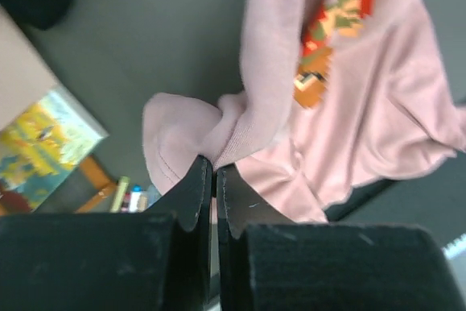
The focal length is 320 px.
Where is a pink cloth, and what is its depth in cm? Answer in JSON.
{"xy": [370, 114], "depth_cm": 41.2}
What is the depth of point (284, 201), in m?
0.412
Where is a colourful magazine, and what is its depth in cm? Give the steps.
Pixel: (32, 156)
Opposite edges: (10, 125), (64, 179)
Apparent size = √((64 - 10)² + (179 - 125)²) = 76 px
Actual size ≈ 9.9 cm
Depth = focal length · actual size / apparent size = 320 · 9.9 / 76 = 41.7 cm
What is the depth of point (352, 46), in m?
0.398
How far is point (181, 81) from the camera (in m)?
0.438
